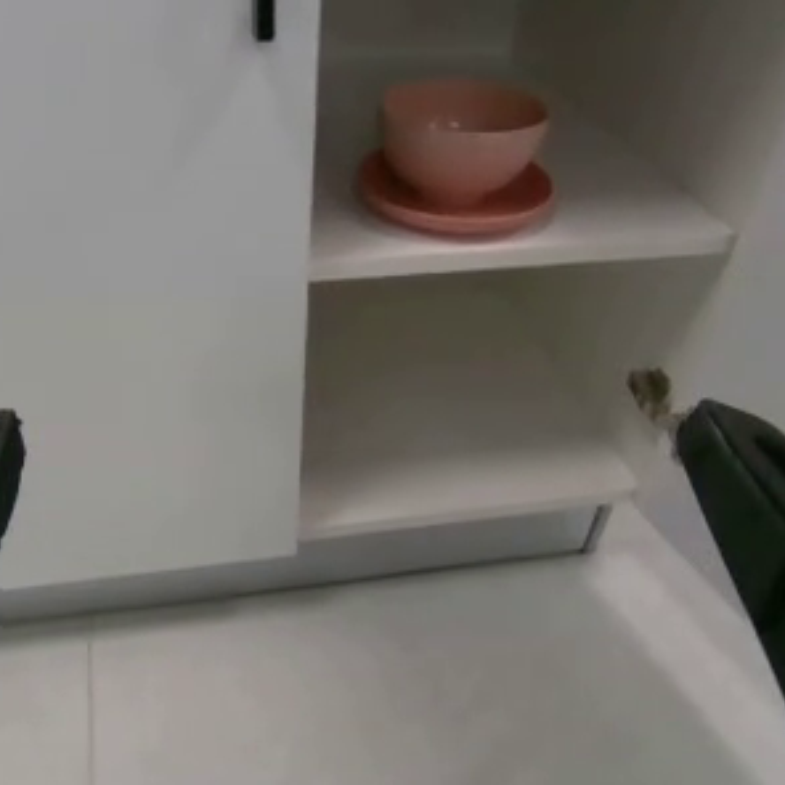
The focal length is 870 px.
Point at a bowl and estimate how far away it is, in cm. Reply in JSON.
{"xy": [473, 107], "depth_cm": 73.7}
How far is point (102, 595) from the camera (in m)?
0.856
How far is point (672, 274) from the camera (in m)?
0.783
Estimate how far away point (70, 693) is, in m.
0.805
